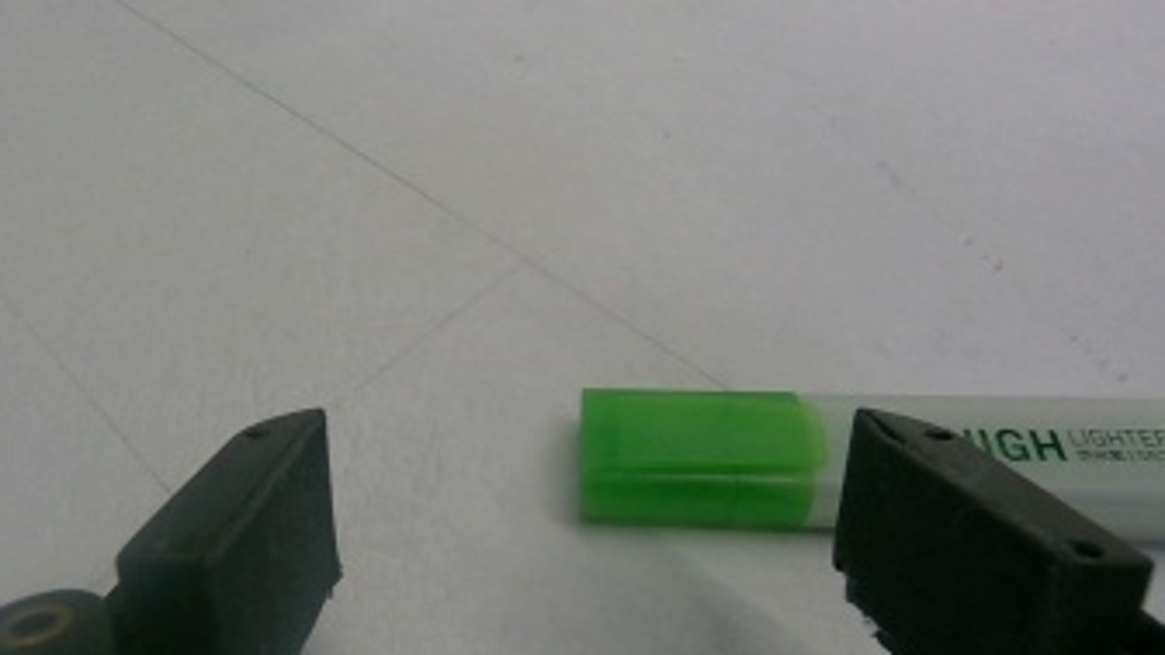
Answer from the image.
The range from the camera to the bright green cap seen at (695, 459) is 13 centimetres.
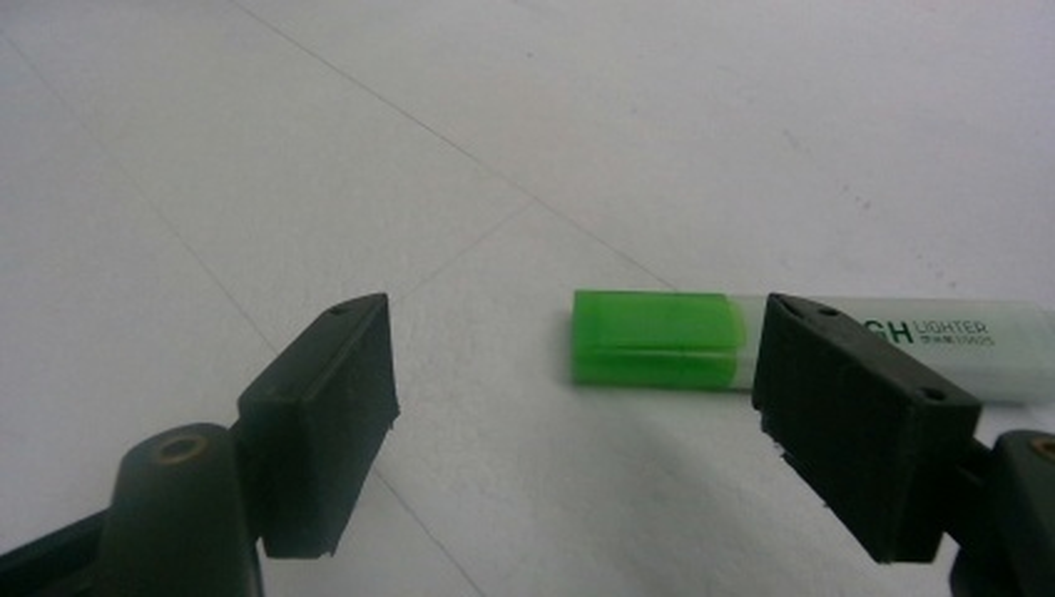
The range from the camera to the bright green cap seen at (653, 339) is 14 centimetres.
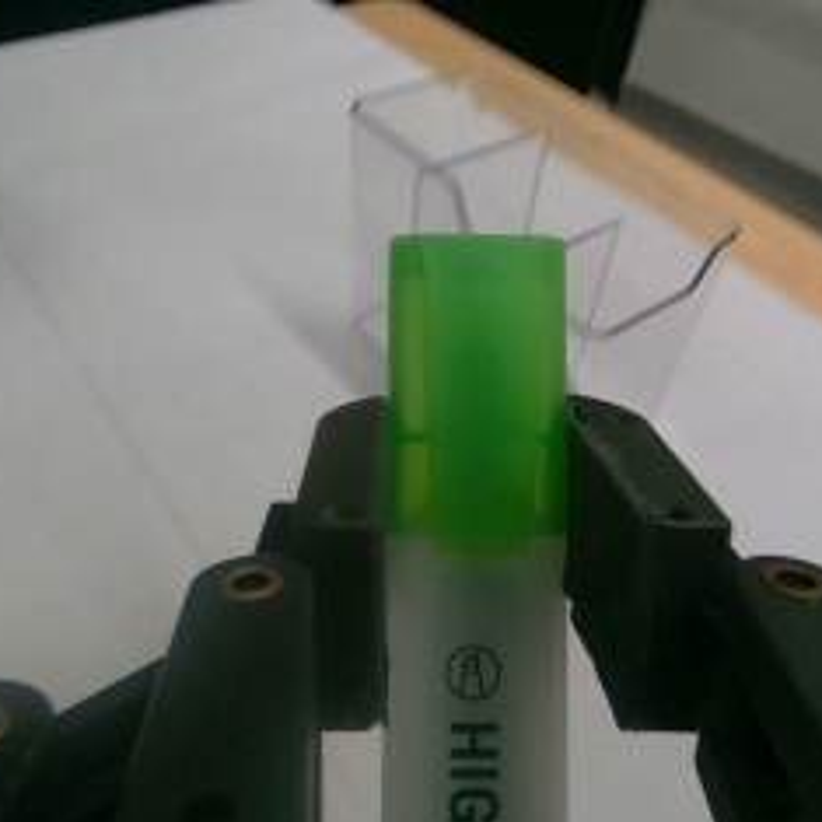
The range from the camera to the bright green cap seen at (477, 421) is 9 centimetres.
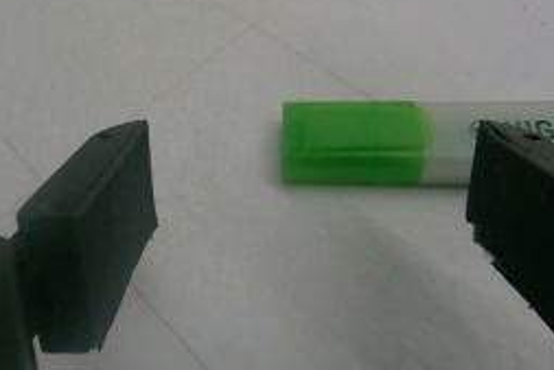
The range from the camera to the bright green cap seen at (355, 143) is 14 centimetres.
